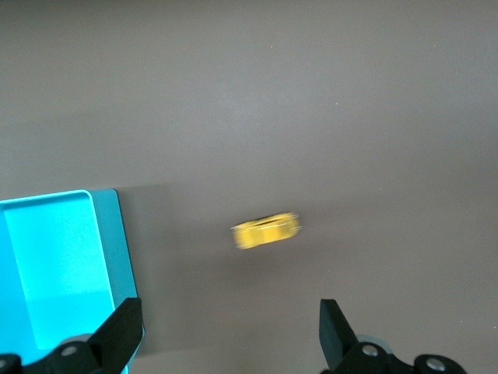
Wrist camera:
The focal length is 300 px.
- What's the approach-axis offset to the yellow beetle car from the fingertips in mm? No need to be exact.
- Roughly 376 mm.
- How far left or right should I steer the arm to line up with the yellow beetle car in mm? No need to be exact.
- Maybe 63 mm right.
